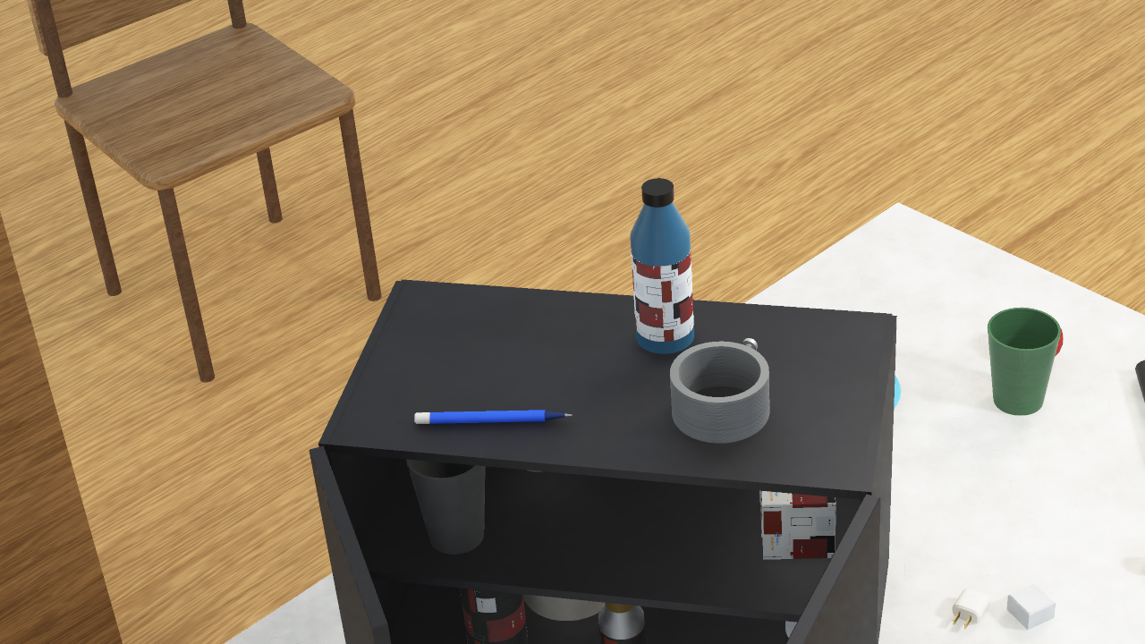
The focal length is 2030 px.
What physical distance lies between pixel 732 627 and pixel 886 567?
0.176 metres

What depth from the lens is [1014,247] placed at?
13.151ft

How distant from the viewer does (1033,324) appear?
7.777ft

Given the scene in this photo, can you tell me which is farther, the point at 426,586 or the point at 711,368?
the point at 426,586

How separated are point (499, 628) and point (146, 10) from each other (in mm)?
2138

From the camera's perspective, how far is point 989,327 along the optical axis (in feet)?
7.680

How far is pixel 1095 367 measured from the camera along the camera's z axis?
2.438 metres

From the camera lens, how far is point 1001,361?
7.650ft

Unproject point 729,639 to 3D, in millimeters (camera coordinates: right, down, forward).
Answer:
(163, 329, 2104)

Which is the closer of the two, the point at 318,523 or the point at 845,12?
the point at 318,523

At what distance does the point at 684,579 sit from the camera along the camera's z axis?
1951 mm

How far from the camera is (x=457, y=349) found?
6.571ft

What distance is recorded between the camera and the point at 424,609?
2.170 meters

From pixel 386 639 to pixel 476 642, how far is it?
14.71 inches

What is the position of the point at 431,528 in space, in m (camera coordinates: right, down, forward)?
(-0.138, 0.202, 1.986)

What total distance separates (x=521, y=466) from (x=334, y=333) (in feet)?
6.940

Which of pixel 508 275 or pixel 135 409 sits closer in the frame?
pixel 135 409
